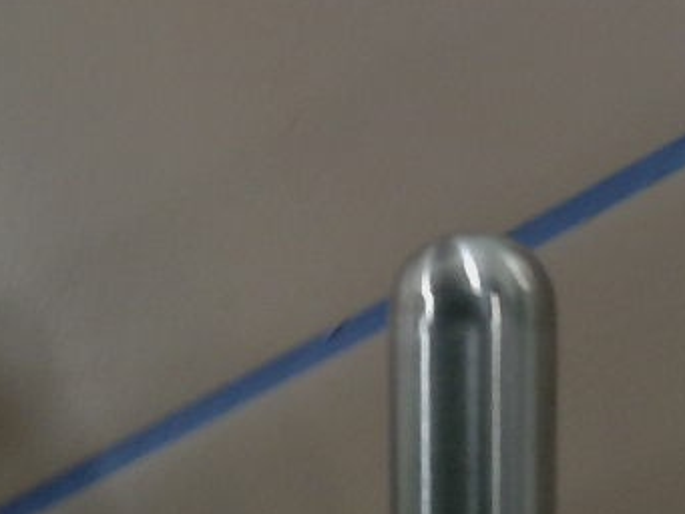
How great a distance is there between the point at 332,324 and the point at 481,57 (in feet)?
0.326

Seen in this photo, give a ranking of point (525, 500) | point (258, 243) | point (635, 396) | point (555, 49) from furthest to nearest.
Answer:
1. point (258, 243)
2. point (555, 49)
3. point (635, 396)
4. point (525, 500)

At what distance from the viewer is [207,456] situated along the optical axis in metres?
0.308

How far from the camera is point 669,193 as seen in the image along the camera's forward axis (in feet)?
0.911

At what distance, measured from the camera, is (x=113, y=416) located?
32.3 cm

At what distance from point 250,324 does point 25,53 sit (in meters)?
0.142

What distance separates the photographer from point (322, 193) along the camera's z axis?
1.032 feet

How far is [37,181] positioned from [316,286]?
117 mm

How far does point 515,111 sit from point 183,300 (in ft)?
0.418

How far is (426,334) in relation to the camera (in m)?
0.098

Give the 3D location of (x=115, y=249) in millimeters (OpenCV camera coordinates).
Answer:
(-79, -2, 336)

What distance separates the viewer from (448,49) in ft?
1.017

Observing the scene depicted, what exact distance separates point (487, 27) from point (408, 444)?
0.762 feet

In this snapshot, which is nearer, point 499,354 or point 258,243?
point 499,354

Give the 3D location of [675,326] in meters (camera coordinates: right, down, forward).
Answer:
(0.098, 0.020, 0.269)

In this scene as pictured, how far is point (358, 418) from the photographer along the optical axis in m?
0.294

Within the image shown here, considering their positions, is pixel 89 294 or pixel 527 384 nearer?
pixel 527 384

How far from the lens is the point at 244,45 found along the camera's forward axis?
1.102ft

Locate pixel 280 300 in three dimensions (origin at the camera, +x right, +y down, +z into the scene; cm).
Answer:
(-2.1, 1.4, 31.2)

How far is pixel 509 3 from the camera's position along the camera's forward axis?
12.06 inches

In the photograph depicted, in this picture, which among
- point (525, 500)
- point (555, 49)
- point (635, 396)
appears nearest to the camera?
point (525, 500)

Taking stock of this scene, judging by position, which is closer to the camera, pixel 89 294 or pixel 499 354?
pixel 499 354

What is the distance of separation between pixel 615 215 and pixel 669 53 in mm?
53
